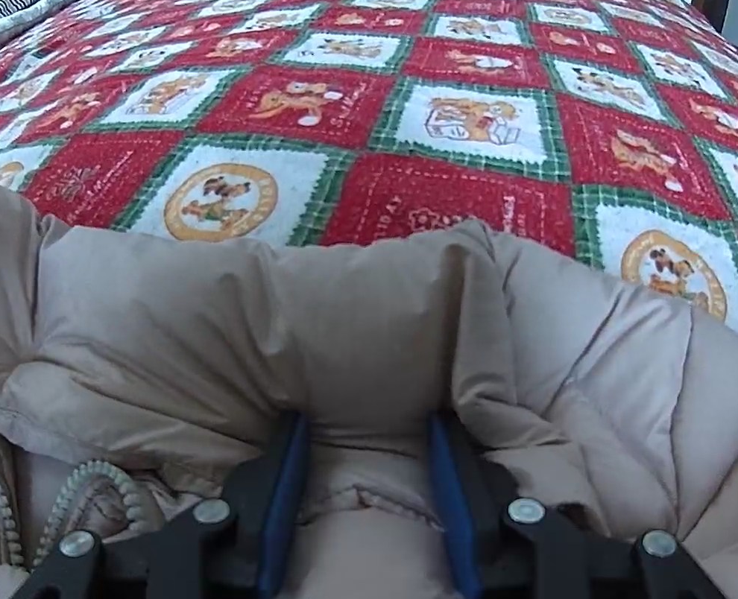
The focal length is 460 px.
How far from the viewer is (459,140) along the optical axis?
0.695 feet

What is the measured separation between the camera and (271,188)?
0.190 metres

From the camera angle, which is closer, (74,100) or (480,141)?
(480,141)

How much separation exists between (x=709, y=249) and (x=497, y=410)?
141mm

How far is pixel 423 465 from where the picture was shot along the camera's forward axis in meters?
0.111

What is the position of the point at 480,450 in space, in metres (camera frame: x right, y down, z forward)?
(0.027, 0.037, 0.106)

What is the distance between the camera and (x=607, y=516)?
88 millimetres

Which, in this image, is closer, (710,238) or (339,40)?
(710,238)

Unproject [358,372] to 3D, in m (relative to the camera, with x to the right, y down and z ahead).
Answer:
(-0.002, 0.018, 0.111)

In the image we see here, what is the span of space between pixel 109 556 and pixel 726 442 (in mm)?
139

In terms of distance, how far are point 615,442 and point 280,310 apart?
0.089 m

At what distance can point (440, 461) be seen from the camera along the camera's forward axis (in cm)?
9.9

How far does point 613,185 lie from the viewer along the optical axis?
0.614 feet

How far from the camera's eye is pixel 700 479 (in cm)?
8.4

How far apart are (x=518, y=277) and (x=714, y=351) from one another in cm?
6.3

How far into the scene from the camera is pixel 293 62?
28.5 cm

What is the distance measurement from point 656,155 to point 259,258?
8.68 inches

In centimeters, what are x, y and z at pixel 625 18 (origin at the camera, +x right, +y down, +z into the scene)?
(30.6, -33.8, 40.6)

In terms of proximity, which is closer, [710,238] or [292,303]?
[292,303]

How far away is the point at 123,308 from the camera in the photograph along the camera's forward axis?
0.109 metres

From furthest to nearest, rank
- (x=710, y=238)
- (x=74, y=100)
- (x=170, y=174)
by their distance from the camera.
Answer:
(x=74, y=100), (x=170, y=174), (x=710, y=238)

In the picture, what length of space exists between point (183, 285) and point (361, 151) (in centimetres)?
12.4

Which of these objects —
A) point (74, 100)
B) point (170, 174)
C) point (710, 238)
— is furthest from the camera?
point (74, 100)
